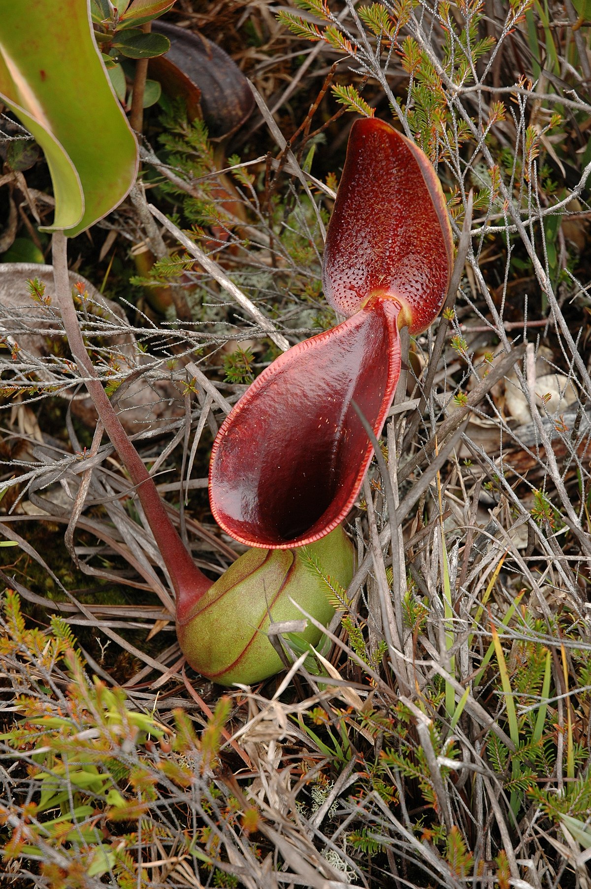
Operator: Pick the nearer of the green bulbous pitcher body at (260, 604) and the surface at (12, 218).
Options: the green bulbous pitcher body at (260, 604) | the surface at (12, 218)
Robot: the green bulbous pitcher body at (260, 604)
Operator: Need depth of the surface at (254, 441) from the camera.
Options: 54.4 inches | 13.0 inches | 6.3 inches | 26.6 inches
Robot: 13.0 inches
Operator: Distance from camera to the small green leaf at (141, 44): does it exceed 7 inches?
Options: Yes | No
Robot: Yes
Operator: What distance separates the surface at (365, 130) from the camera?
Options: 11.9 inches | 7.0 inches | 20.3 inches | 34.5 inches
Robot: 11.9 inches
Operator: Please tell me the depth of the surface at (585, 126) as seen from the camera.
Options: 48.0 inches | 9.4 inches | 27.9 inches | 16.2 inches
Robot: 16.2 inches
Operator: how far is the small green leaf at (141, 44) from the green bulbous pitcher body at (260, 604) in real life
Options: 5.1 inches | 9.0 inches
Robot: 9.0 inches
